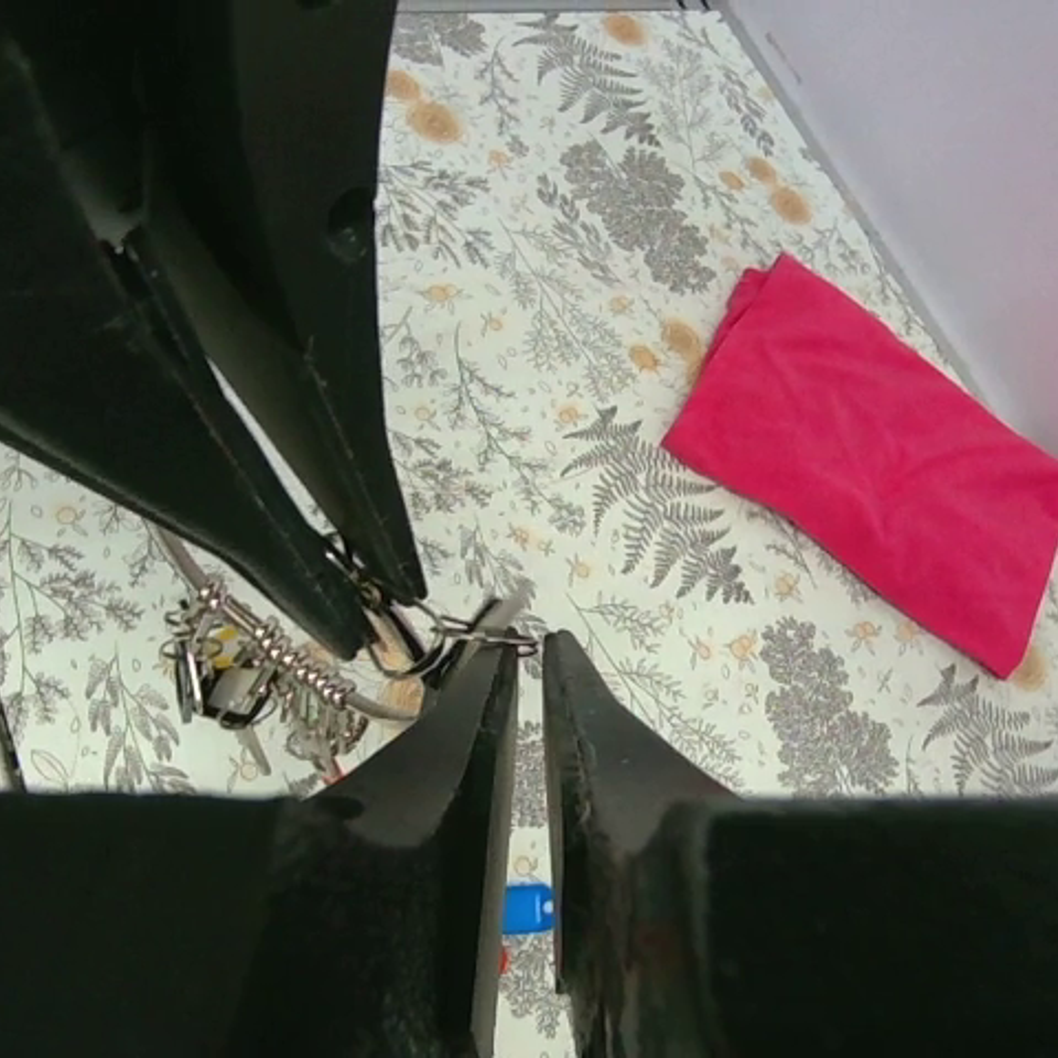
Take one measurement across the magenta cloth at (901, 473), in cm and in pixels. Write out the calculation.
Physical size ≈ 29.1 cm
Opposite edges: (715, 345), (1048, 573)
Size in pixels = √((1048 − 715)² + (573 − 345)²) = 404 px
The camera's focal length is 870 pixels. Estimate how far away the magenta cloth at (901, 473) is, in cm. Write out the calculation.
Distance from the camera = focal length × physical size ÷ size in pixels = 870 × 29.1 ÷ 404 = 62.7 cm
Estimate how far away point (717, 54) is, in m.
0.777
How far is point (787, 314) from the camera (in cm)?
62.7
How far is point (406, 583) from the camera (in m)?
0.151
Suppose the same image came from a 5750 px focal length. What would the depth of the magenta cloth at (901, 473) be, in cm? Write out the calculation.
Distance from the camera = focal length × physical size ÷ size in pixels = 5750 × 29.1 ÷ 404 = 414.2 cm
